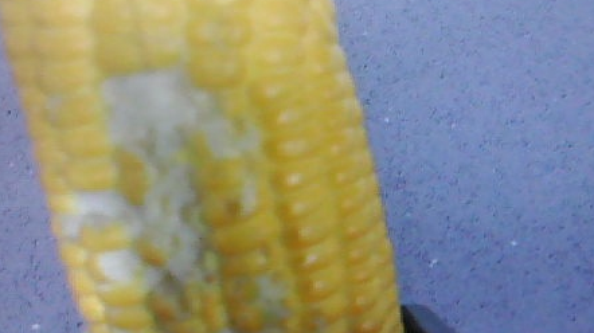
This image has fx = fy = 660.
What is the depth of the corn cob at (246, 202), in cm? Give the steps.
Real size ≈ 4.6 cm
Opposite edges: (60, 251), (374, 169)
Apparent size = √((374 − 60)² + (251 − 169)²) = 325 px
Distance = focal length × real size ÷ apparent size = 660 × 4.6 ÷ 325 = 9.3 cm
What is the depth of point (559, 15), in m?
0.540
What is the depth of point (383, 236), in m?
0.100
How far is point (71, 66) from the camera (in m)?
0.085
